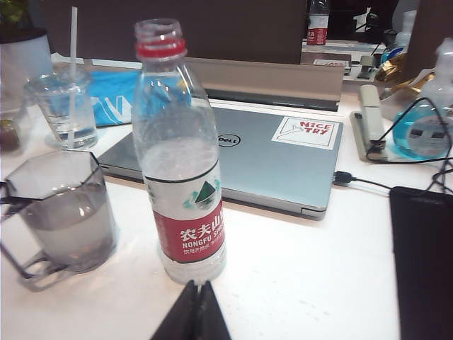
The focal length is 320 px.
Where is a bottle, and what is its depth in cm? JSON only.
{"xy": [173, 124], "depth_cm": 21.3}
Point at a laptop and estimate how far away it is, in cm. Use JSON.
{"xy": [277, 159], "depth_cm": 44.0}
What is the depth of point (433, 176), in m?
0.430
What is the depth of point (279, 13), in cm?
64.7
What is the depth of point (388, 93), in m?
0.561
